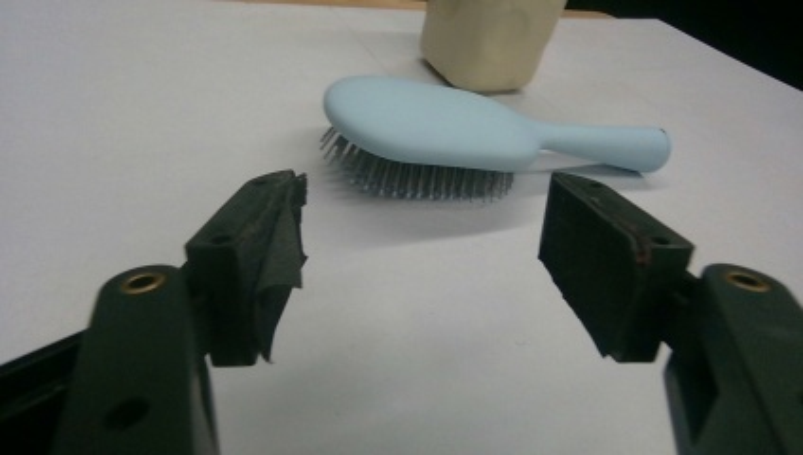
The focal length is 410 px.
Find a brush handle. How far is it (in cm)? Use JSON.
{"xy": [631, 146], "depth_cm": 25.8}
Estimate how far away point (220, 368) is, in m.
0.138
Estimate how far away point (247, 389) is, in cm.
13.5
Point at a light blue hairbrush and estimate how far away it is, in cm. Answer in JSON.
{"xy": [425, 139], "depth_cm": 19.0}
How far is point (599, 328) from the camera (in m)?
0.086
